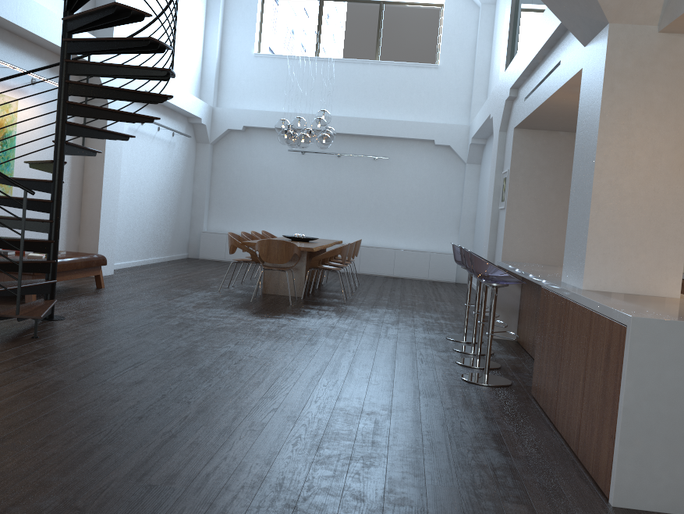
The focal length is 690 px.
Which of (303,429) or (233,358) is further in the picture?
(233,358)

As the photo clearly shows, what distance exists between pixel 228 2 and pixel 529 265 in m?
10.9

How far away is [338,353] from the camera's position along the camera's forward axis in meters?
6.06

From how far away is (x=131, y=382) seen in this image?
178 inches

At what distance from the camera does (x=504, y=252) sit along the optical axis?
8900mm

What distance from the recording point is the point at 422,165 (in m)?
15.1

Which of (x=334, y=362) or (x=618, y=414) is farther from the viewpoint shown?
(x=334, y=362)

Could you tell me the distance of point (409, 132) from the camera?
14.8m

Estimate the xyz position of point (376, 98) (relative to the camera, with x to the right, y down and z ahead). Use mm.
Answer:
(750, -3455, 15083)

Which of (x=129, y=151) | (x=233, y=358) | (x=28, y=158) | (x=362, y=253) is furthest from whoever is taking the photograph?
(x=362, y=253)

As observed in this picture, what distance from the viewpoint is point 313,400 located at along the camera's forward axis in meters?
4.46

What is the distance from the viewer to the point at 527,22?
26.6 ft

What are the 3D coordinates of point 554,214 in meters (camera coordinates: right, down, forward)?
(2.71, -0.54, 8.82)

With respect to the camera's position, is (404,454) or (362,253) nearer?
(404,454)

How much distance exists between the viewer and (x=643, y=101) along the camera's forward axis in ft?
14.2

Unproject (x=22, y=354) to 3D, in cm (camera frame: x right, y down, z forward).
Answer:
(-232, 70, 501)

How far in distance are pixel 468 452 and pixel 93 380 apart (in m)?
2.43

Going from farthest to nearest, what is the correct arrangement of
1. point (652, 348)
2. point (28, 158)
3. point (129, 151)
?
point (129, 151)
point (28, 158)
point (652, 348)

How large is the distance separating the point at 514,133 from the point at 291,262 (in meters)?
3.51

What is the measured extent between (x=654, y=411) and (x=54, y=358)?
3.93 m

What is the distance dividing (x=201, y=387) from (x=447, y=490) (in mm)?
1971

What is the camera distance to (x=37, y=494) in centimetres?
273

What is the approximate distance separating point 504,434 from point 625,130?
204 cm
